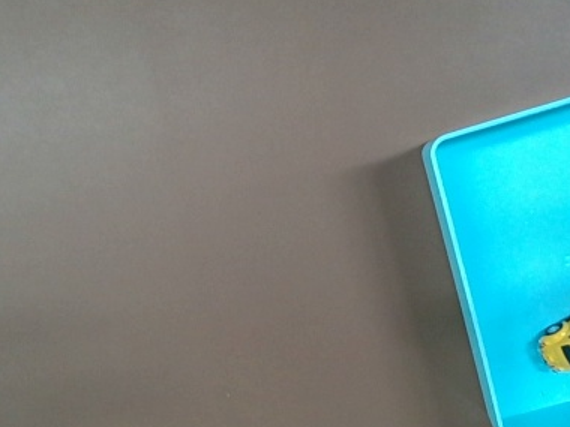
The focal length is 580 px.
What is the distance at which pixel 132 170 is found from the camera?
1.871 feet

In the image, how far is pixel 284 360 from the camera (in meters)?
0.592

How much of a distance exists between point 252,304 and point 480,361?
0.227 metres

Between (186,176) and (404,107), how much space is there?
0.217m

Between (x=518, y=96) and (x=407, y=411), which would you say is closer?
(x=518, y=96)

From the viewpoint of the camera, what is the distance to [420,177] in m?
0.558

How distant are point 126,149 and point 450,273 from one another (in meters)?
0.340

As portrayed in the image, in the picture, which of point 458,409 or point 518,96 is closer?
point 518,96

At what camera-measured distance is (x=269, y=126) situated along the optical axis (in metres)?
0.557

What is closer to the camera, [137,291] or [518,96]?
[518,96]

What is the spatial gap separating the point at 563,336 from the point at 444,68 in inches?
11.15

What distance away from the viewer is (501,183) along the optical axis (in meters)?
0.555

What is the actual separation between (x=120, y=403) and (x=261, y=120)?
1.087 ft

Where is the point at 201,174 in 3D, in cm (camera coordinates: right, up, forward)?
(-8.0, 3.7, 56.7)

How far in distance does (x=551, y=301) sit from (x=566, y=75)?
0.721 feet

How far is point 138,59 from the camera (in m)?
0.554

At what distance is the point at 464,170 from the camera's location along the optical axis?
1.821 feet

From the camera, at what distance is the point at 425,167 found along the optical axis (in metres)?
0.554

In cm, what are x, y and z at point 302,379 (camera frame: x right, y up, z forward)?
(1.8, -17.3, 59.5)

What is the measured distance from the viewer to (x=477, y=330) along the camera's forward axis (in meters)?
0.491

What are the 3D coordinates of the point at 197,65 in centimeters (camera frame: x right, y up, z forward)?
(-8.1, 13.8, 55.2)
